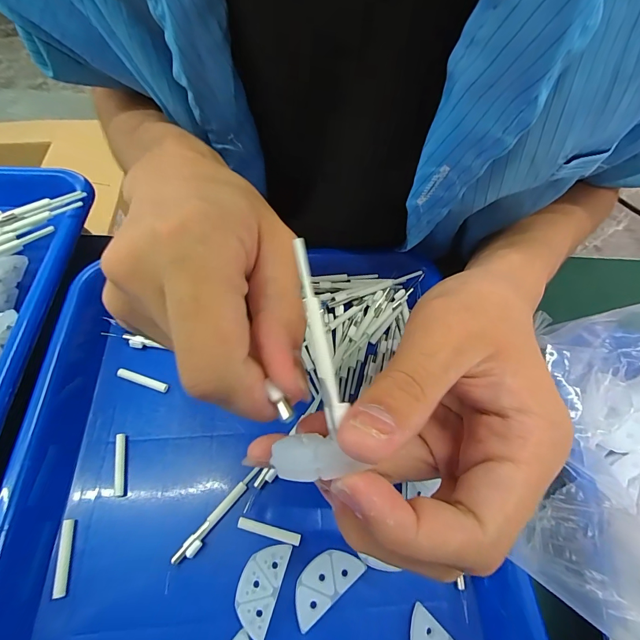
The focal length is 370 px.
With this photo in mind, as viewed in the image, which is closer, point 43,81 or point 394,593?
point 394,593

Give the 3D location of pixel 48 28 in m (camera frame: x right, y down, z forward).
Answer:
(-0.161, -0.173, 0.219)

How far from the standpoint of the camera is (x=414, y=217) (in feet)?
0.645

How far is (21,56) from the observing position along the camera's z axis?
64.41 inches

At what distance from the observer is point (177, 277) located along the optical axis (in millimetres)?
112

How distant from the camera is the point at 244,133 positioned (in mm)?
213

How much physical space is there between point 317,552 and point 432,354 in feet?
0.439

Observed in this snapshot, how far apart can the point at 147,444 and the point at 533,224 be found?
0.874 feet

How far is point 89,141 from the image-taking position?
103.5cm

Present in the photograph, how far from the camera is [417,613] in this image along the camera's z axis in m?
0.175

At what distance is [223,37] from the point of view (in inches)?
6.72

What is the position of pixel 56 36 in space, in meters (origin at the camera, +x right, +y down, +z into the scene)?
(-0.159, -0.171, 0.223)

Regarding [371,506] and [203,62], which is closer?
[371,506]

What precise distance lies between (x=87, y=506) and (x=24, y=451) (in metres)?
0.043

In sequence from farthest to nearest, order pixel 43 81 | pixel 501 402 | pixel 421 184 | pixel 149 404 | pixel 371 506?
pixel 43 81 → pixel 149 404 → pixel 421 184 → pixel 501 402 → pixel 371 506

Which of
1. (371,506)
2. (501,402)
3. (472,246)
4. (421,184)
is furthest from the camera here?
(472,246)

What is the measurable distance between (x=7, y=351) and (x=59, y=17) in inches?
7.74

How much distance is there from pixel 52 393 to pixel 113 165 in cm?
106.6

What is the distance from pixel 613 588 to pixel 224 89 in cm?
27.9

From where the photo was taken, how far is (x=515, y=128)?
0.449 ft

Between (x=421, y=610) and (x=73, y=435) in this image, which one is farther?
(x=73, y=435)

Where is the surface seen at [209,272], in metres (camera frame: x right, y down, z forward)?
(-0.034, -0.015, 0.113)

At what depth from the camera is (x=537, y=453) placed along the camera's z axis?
0.367 feet
